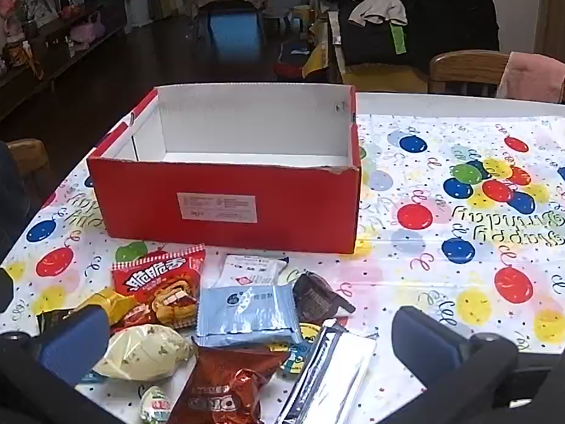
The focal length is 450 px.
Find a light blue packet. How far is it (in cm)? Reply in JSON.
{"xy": [233, 315], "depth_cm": 37.5}
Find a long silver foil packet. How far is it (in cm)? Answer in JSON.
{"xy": [317, 405], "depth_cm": 30.3}
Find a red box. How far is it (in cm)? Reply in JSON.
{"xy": [220, 134], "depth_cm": 64.5}
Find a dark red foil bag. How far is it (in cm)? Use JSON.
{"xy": [217, 402], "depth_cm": 28.9}
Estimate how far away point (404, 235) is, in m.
0.484
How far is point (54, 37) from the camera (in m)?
3.141
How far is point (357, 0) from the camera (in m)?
2.059
